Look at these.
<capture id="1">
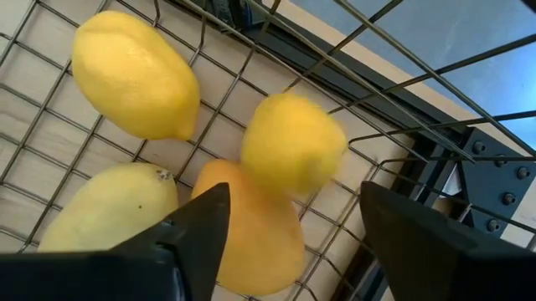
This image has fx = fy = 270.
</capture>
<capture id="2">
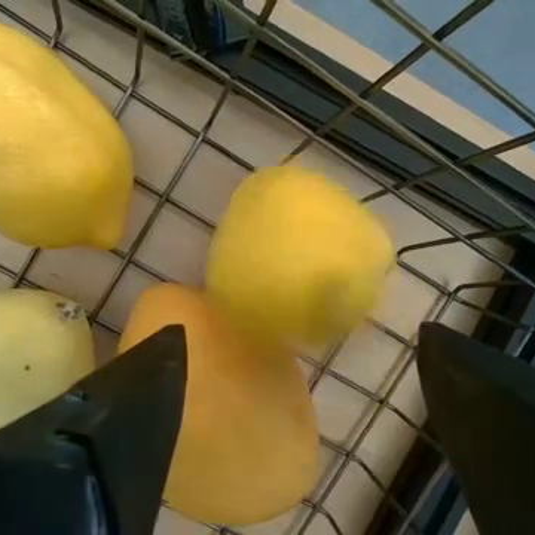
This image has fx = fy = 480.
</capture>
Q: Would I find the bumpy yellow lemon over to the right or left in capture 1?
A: left
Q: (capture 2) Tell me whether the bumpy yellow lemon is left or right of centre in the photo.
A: left
